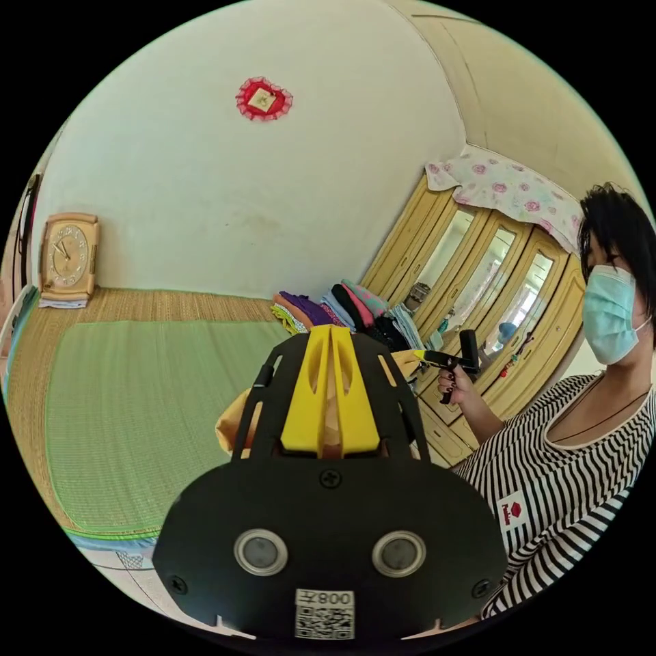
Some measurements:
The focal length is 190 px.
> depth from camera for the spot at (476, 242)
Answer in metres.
1.096
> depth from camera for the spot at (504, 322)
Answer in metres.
1.044
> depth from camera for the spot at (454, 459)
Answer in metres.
1.378
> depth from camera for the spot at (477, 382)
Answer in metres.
1.156
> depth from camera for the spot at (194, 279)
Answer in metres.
0.770
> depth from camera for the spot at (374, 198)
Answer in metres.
1.161
